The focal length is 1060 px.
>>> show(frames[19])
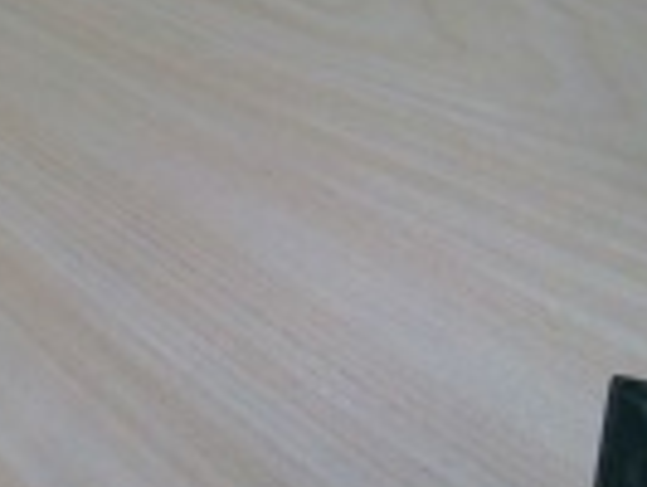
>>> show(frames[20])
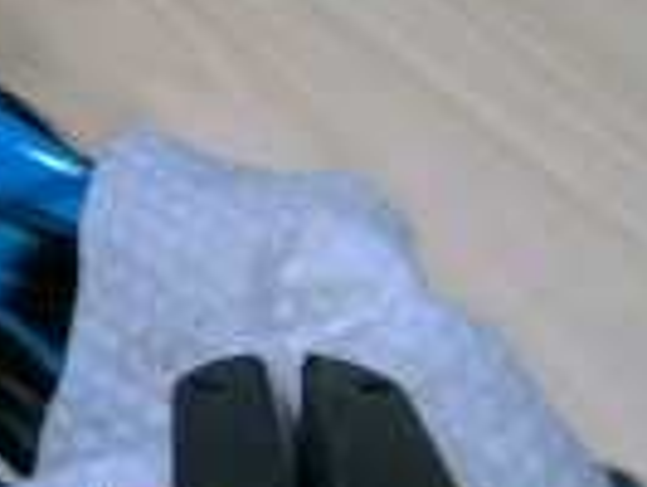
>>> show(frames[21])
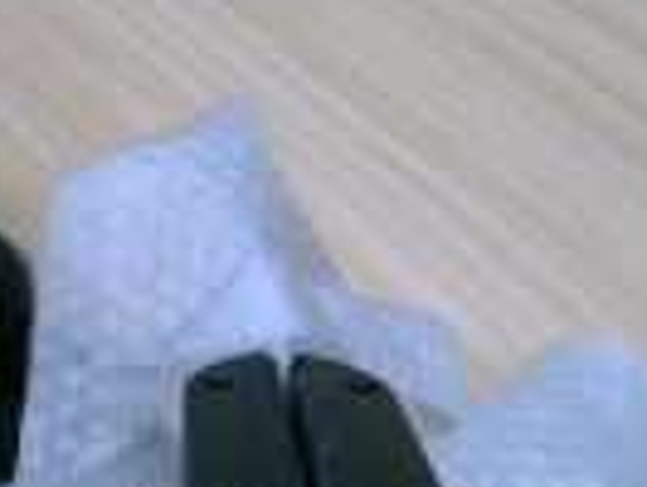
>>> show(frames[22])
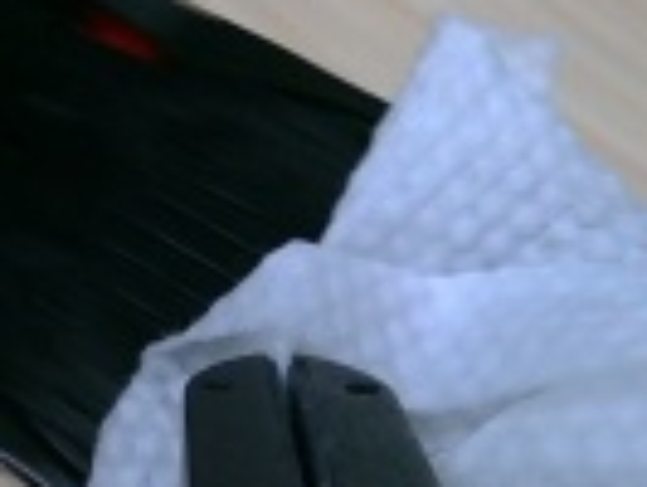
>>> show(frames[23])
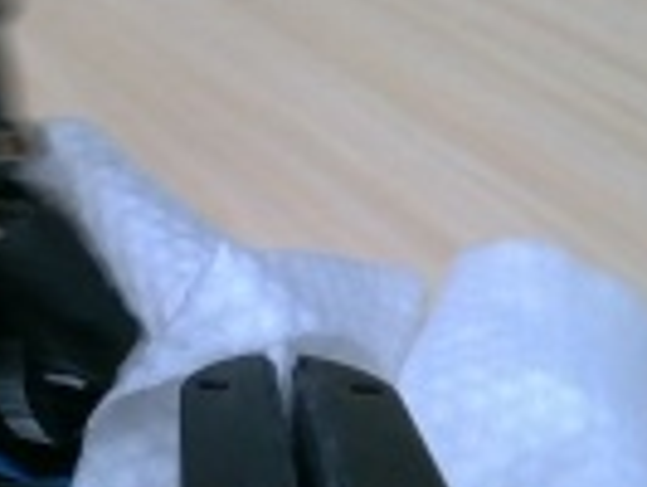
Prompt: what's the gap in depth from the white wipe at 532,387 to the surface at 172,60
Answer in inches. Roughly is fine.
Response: ~7 in.

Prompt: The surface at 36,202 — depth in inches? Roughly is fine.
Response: ~6 in.

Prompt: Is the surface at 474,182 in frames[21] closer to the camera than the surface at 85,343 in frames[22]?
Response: No.

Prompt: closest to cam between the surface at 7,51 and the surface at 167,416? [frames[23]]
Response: The surface at 167,416.

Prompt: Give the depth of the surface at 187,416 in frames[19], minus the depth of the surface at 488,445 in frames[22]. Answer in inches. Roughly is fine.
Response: 2 in.

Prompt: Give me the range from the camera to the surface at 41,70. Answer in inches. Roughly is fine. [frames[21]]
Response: ~8 in.

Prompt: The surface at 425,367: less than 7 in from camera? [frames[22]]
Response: Yes.

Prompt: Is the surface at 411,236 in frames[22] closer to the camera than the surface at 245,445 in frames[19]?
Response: Yes.

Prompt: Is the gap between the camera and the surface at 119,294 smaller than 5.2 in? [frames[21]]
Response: Yes.

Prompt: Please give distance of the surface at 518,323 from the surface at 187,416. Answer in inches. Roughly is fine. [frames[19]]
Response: ~2 in.

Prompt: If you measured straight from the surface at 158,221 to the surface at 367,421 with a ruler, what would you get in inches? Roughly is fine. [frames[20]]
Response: ~2 in.

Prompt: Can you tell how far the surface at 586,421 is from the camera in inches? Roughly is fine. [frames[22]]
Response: ~4 in.

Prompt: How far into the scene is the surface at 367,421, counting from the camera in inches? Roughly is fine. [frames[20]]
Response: ~3 in.

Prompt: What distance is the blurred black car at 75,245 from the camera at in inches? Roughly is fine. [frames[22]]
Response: ~6 in.

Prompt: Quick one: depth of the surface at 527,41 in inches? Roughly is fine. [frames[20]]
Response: ~8 in.

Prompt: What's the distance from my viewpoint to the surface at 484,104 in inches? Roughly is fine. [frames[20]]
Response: ~8 in.

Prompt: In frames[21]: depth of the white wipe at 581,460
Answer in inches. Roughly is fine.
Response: ~4 in.

